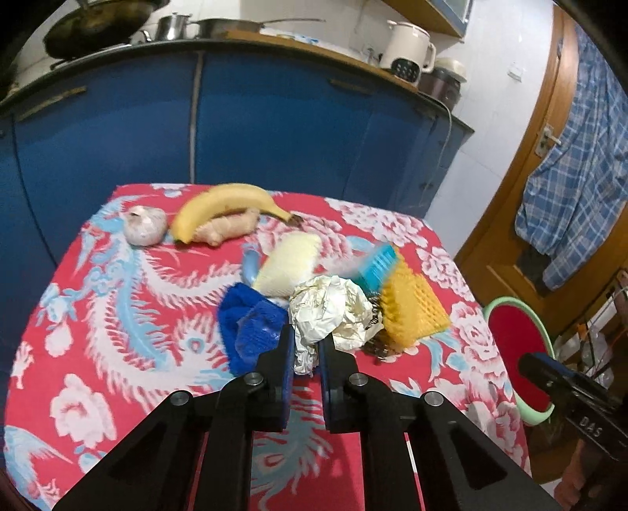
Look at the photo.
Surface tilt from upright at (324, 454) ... 90 deg
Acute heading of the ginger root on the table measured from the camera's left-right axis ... 48 deg
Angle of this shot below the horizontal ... 40 deg
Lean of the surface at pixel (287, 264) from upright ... 69 deg
